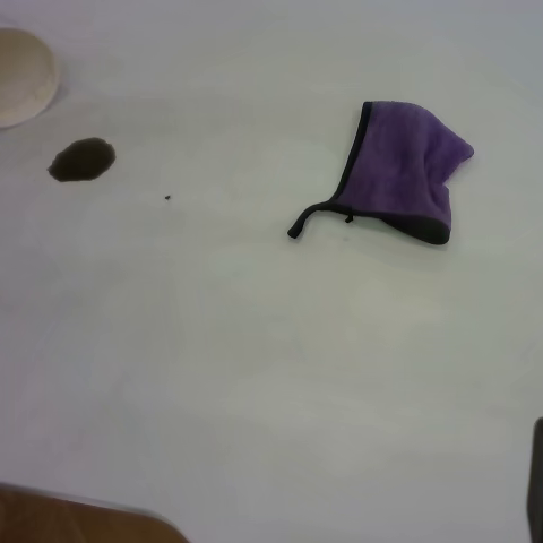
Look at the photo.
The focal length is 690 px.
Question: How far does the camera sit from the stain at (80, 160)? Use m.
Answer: 0.581 m.

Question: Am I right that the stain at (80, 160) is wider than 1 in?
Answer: yes

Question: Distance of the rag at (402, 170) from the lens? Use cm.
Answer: Approximately 57.1 cm.

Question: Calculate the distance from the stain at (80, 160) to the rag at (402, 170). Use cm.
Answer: I get 26.9 cm.

